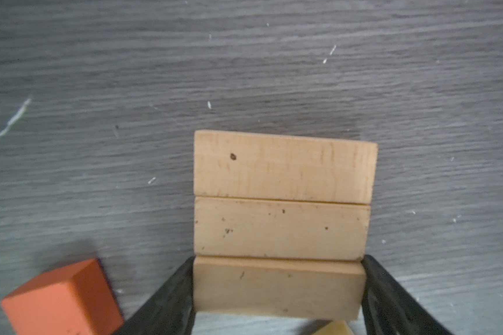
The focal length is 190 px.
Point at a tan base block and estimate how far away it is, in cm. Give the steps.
Position in the image: (244, 286)
Endpoints: (193, 285), (363, 291)
Size in pixels = √((363 − 193)² + (291 − 285)²) = 170 px
True size ≈ 7.2 cm
Depth = focal length × true size / size in pixels = 190 × 7.2 / 170 = 8.0 cm
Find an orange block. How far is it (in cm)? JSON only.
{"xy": [64, 305], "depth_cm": 8.1}
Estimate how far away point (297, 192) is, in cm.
8.2
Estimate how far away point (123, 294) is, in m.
0.10
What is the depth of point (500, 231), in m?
0.11
